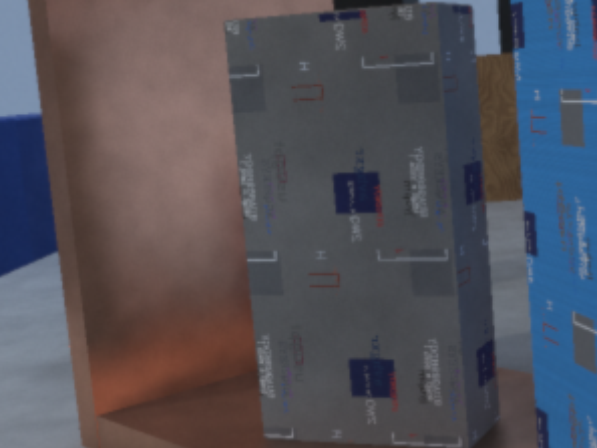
Estimate how far from the lens the box located at (366, 224) is. Use centimetres.
42.6 centimetres.

What's the camera's distance to point (67, 185)? Use centimetres.
51.5 centimetres.

quick check: point (503, 117) or point (539, 298) closer to cam?
Point (539, 298).

Is point (197, 73) nearer to the camera than point (260, 348), or the other way round?
Point (260, 348).

In this picture, how far from the camera is point (308, 205)? Use centimetres.
43.7 centimetres.

What's the depth to point (330, 77)? Use centimetres.
42.4 centimetres.

